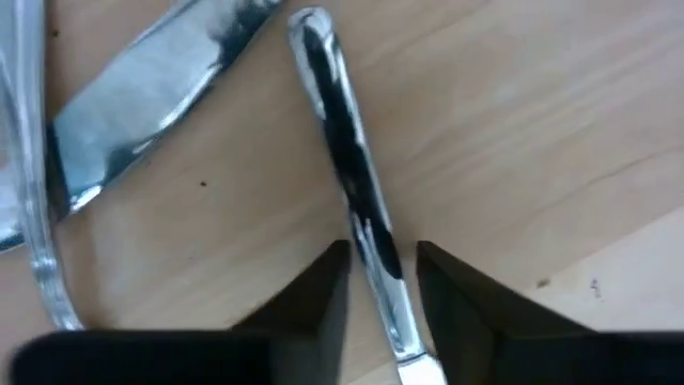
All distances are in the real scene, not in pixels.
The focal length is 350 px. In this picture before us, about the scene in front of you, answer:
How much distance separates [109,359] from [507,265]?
111 mm

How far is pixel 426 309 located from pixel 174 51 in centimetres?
8.9

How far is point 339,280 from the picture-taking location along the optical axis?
7.9cm

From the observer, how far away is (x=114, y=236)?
9.8 centimetres

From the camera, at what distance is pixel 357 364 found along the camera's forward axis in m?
0.120

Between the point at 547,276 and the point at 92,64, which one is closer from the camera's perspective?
the point at 92,64

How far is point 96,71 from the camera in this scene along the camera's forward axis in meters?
0.087

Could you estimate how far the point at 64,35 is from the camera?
0.085m

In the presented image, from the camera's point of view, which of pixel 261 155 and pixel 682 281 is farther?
pixel 682 281

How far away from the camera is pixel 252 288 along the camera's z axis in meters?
0.107

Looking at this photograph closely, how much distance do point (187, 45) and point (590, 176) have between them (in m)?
0.123

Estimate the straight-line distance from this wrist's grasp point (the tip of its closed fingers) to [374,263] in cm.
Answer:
0.4

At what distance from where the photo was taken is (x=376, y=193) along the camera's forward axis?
0.101 metres

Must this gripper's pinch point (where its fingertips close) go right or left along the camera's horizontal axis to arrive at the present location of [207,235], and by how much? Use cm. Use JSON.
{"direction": "left", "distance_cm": 5.0}

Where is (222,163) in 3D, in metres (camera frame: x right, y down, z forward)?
(-0.033, -0.009, 0.095)

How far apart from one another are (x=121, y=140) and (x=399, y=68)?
0.252ft

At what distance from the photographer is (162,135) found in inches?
3.60

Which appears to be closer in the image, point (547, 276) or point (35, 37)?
point (35, 37)

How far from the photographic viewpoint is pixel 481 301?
68mm

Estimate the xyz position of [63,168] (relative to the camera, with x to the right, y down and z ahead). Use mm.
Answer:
(-76, -7, 92)

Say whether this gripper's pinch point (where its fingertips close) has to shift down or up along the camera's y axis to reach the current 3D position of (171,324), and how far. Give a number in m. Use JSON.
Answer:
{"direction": "down", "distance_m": 0.023}

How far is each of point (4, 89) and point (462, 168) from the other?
0.123m

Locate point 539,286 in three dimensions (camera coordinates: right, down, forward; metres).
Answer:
(0.067, 0.031, 0.117)

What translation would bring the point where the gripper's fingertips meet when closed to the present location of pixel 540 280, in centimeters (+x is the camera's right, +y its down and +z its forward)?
(5.6, 1.1, 0.7)
